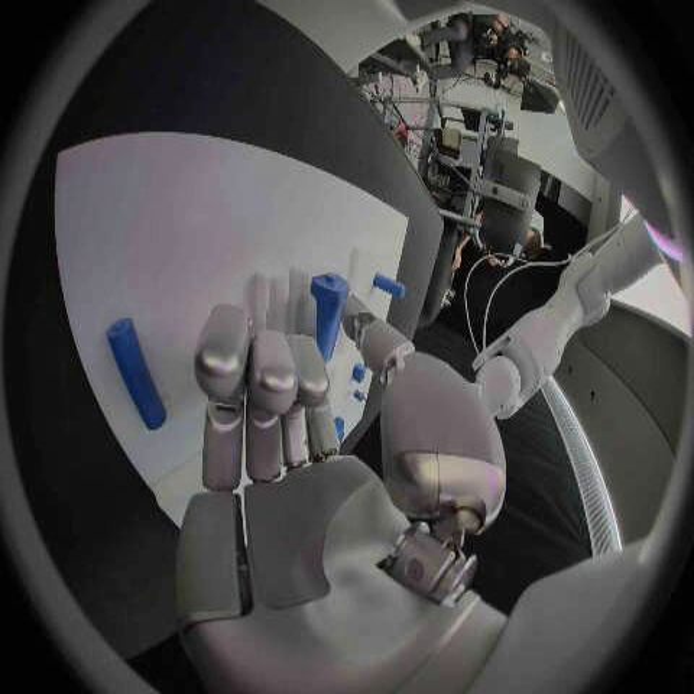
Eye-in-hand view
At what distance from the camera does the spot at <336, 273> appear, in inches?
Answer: 7.6
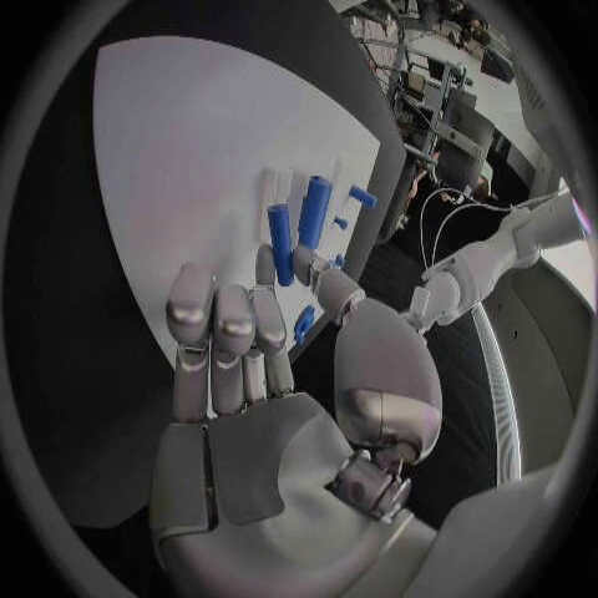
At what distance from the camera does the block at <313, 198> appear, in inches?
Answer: 5.8
